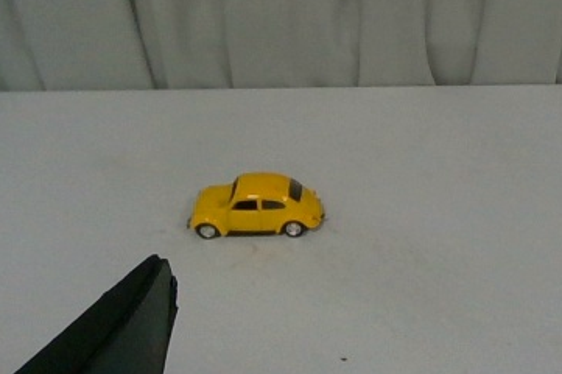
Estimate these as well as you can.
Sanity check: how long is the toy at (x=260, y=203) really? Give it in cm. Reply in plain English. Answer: Roughly 9.8cm.
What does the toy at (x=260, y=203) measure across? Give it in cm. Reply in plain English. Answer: Best guess: 4.6cm.
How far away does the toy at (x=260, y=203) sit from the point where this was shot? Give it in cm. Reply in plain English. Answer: 46.6cm from the camera.
